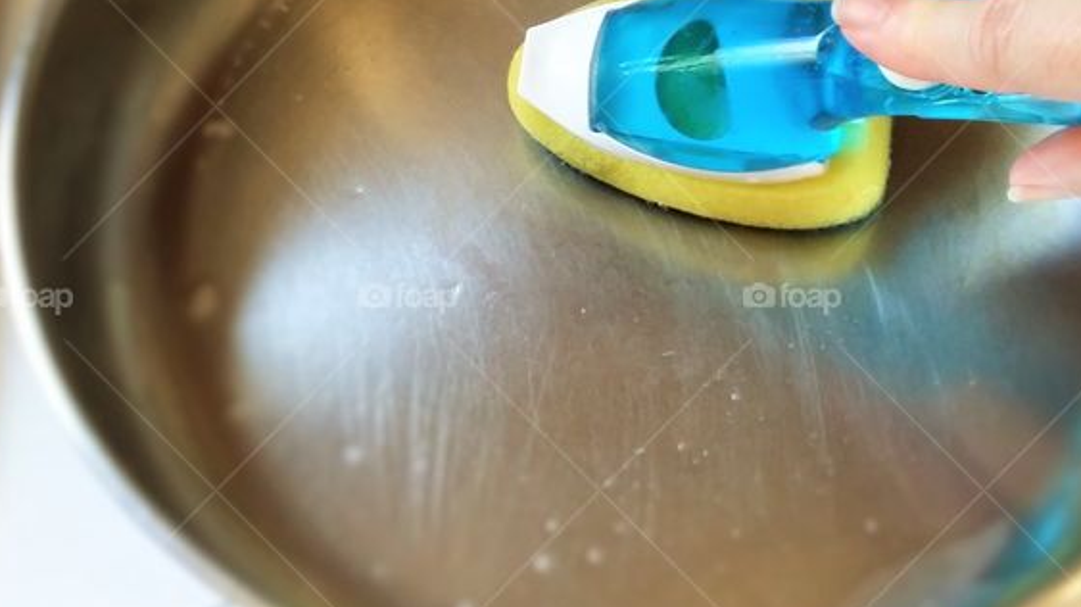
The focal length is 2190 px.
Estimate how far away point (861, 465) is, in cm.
49.4
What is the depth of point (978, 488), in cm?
49.5
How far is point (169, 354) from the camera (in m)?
0.502
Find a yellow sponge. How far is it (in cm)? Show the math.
Position in the image: (732, 194)
Endpoints: (513, 114), (886, 183)
Apparent size = √((886 - 513)² + (183 - 114)²) = 379 px
True size ≈ 9.0 cm
Depth = focal length × true size / apparent size = 2190 × 9.0 / 379 = 52.0 cm
